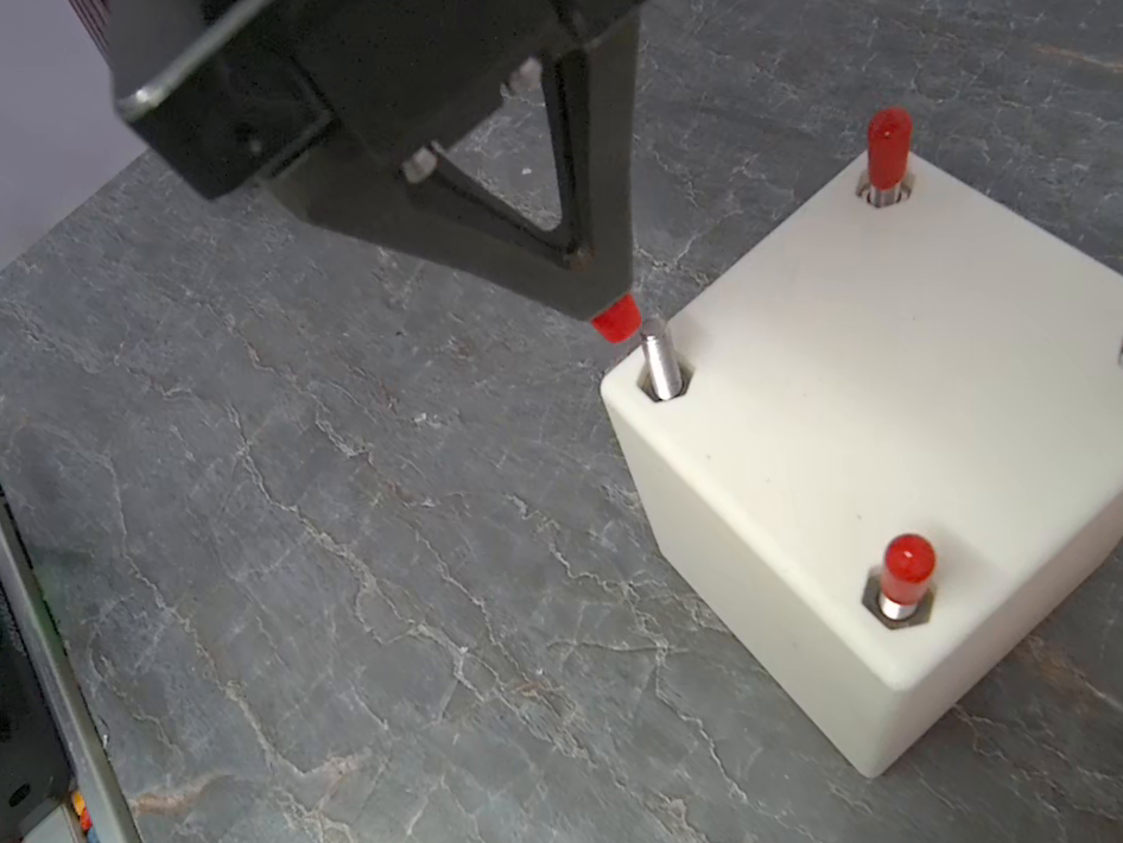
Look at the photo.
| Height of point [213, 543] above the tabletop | 0.0 cm |
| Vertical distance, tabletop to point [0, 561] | 0.0 cm |
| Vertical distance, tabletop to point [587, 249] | 17.7 cm |
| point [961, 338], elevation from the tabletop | 11.0 cm |
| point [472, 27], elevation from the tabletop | 23.2 cm |
